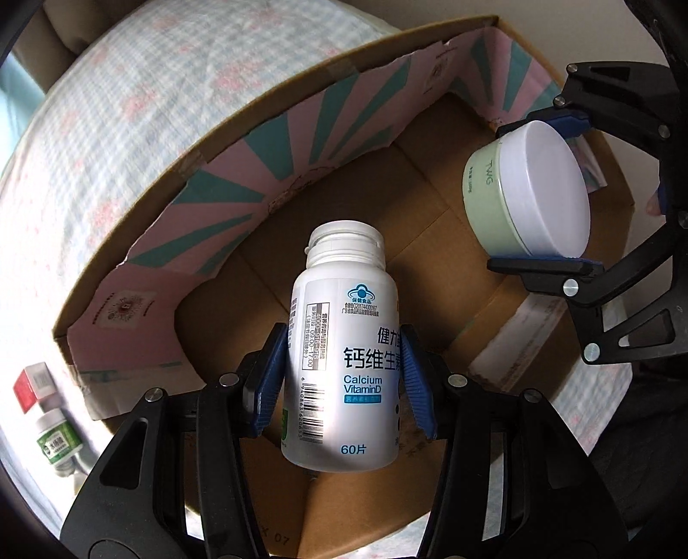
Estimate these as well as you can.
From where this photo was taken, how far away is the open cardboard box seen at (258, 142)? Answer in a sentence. The open cardboard box seen at (258, 142) is at a depth of 3.6 inches.
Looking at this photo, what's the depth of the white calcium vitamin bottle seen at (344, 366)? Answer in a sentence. Measured from the camera, the white calcium vitamin bottle seen at (344, 366) is 3.4 inches away.
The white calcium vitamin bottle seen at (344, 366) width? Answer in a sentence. The estimated width of the white calcium vitamin bottle seen at (344, 366) is 1.7 inches.
